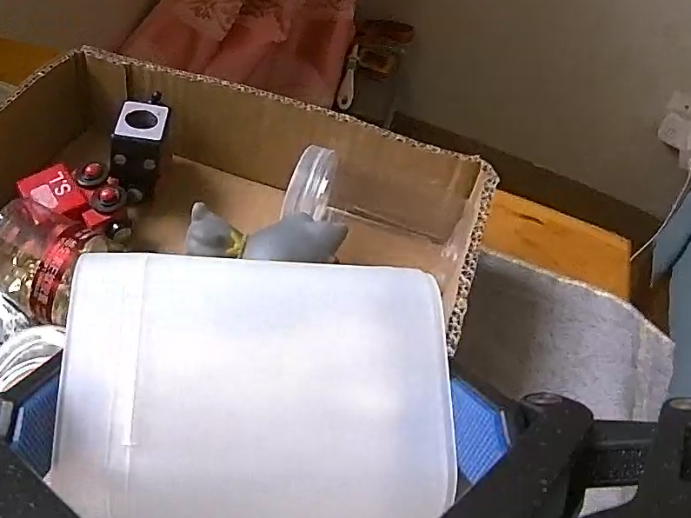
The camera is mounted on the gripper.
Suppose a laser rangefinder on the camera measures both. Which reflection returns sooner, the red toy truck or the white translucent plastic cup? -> the white translucent plastic cup
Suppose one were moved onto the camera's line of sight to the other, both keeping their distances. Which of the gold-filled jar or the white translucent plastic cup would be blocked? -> the gold-filled jar
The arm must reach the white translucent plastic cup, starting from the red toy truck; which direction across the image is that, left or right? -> right
